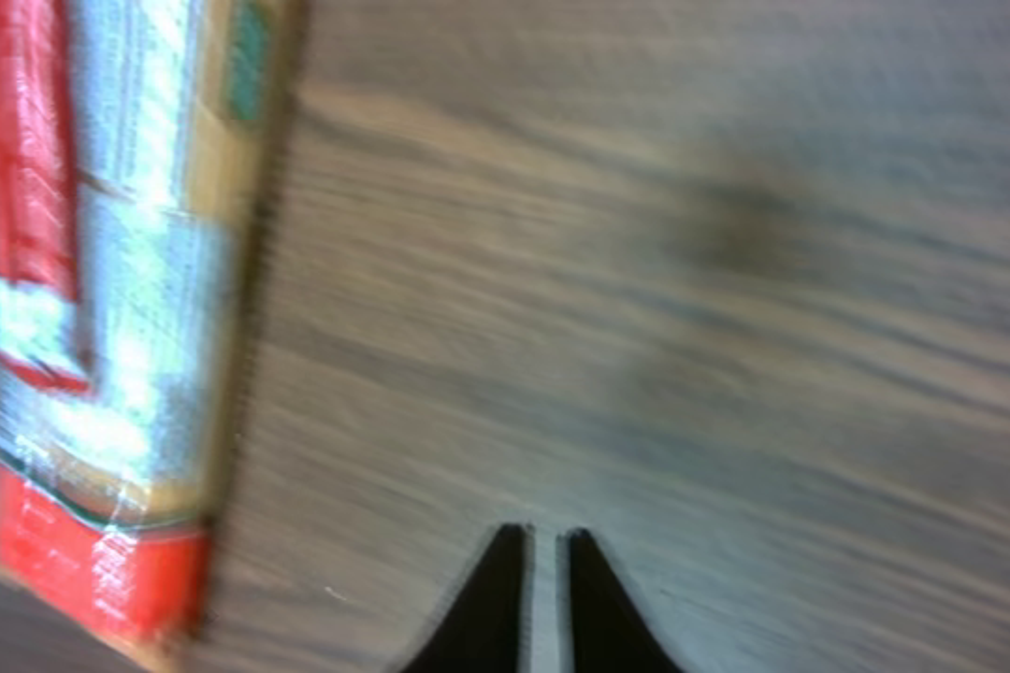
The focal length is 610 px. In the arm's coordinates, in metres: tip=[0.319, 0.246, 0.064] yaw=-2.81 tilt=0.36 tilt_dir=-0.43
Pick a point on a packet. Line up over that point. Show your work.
Packet: pixel (109, 281)
Spot straight below the gripper: (620, 415)
Gap right in the image ≈ -0.137 m
Gap up in the image ≈ 0.035 m
Image right, in the arm's axes = (cos(yaw), sin(yaw)) = (cos(-2.81), sin(-2.81)) = (-0.946, -0.326)
Image up, in the arm's axes = (-sin(yaw), cos(yaw)) = (0.326, -0.946)
Move = gap right · image right + gap up · image up = -0.137 · (-0.946, -0.326) + 0.035 · (0.326, -0.946) = (0.141, 0.012) m
New position = tip + move = (0.319, 0.246) + (0.141, 0.012) = (0.460, 0.258) m
Distance to move = √(0.141² + 0.012²) = 0.142 m
Lined up before the move (within 0.02 m)? 0.142 ≥ 0.02, so no
